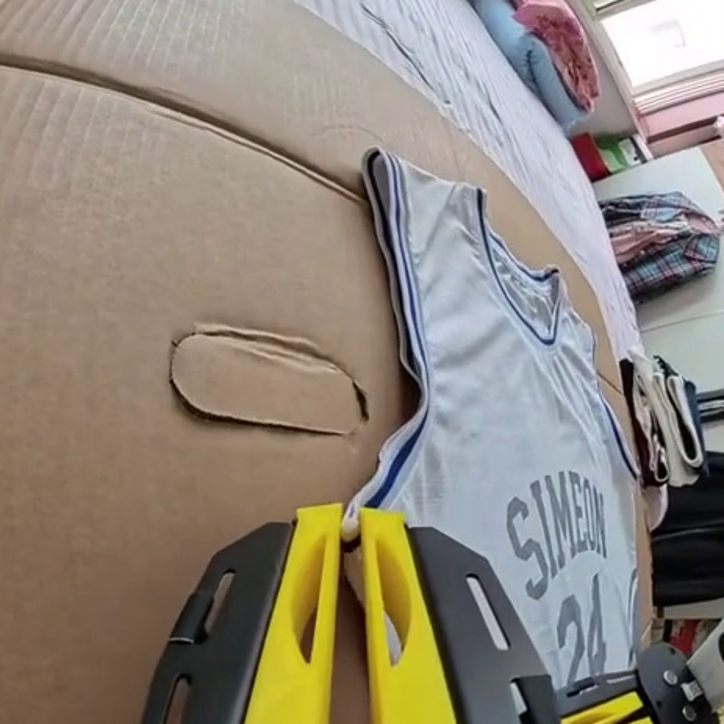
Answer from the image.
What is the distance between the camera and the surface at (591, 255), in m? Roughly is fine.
1.45
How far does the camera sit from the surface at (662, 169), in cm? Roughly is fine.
264
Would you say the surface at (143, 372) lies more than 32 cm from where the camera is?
No
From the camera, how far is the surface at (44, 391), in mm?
155
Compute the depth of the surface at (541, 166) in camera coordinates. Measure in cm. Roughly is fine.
132
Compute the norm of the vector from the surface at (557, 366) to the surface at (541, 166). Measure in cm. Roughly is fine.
98
